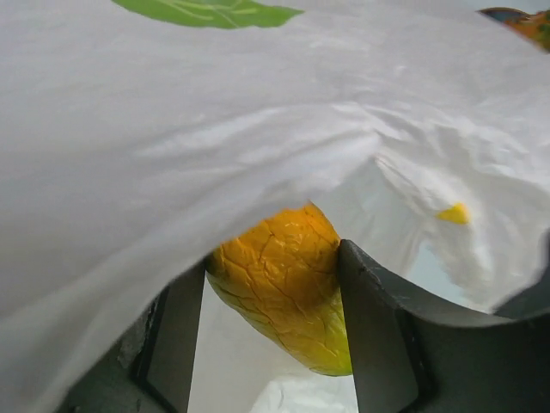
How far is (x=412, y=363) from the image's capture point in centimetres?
6.4

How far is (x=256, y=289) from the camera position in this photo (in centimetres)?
13.0

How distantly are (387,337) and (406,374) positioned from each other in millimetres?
11

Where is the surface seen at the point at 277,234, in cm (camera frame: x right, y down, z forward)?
(0.0, 1.0, 13.6)

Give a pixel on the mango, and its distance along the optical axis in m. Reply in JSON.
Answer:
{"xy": [289, 302], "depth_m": 0.131}

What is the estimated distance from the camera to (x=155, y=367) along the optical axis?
76mm

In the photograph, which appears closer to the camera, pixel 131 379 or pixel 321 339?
pixel 131 379

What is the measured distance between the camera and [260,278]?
0.426 ft

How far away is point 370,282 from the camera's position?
97mm

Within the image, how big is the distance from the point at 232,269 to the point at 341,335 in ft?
0.178

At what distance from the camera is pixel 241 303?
0.135 metres

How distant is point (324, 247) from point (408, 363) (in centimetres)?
7.4

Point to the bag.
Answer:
(258, 129)

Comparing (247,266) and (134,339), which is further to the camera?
(247,266)

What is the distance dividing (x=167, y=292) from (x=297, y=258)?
0.058 m

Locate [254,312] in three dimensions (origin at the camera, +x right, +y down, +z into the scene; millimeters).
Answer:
(-9, 42, 135)

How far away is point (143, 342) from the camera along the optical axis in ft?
0.229

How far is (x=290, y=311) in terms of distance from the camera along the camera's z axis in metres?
0.132

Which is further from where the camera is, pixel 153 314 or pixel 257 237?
pixel 257 237
